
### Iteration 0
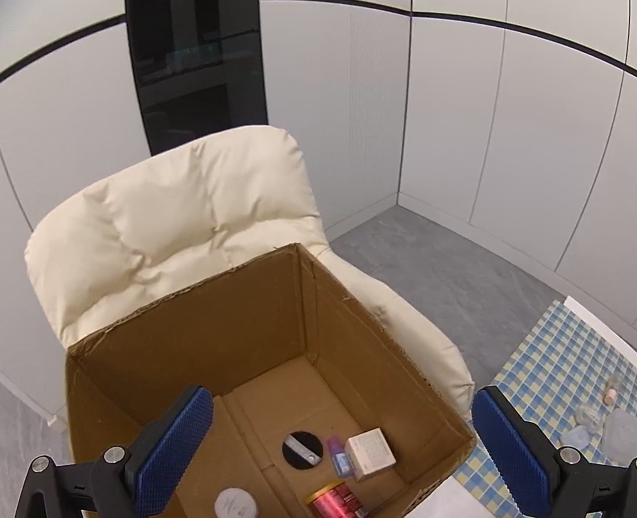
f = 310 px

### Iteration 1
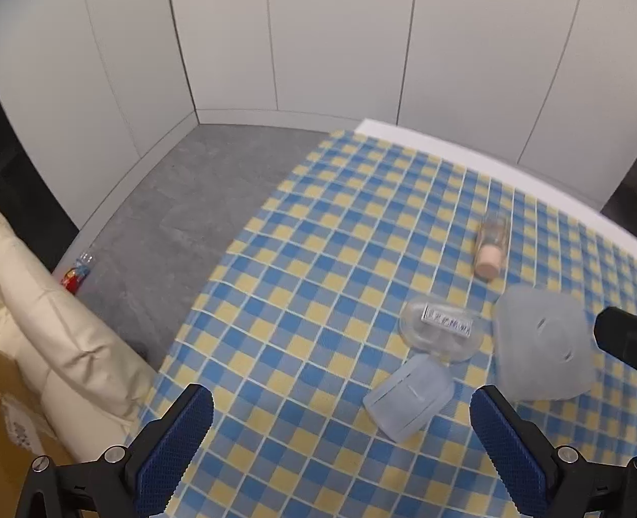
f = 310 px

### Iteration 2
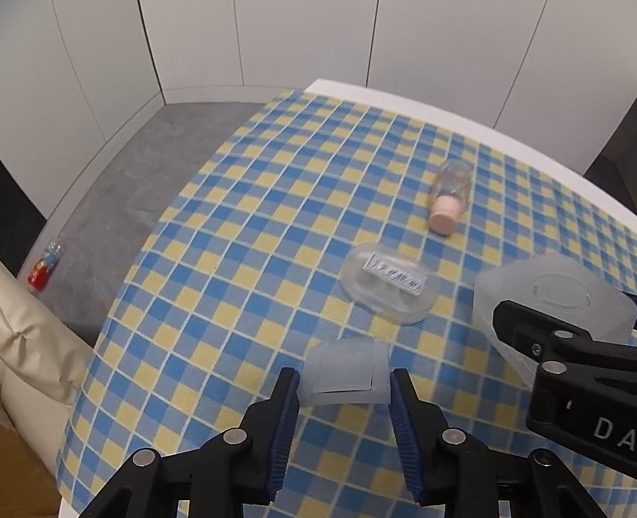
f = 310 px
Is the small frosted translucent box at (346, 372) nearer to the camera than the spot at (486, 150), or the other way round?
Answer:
The small frosted translucent box at (346, 372).
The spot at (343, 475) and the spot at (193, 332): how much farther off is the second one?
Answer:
About 4.1 cm.
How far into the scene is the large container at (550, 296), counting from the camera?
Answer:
About 12.5 cm.
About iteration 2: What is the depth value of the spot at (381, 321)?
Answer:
About 17.3 cm.
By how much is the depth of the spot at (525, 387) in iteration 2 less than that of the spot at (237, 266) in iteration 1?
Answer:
8.9 cm.
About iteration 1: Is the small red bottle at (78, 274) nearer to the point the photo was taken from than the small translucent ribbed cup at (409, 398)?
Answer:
No.
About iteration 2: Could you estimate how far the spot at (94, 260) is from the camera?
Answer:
About 74.5 cm.
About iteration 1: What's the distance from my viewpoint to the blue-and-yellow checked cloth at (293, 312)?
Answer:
About 21.1 cm.
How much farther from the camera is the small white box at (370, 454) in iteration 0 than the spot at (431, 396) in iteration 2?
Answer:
15.9 cm.
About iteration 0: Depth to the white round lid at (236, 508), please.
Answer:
About 27.7 cm.
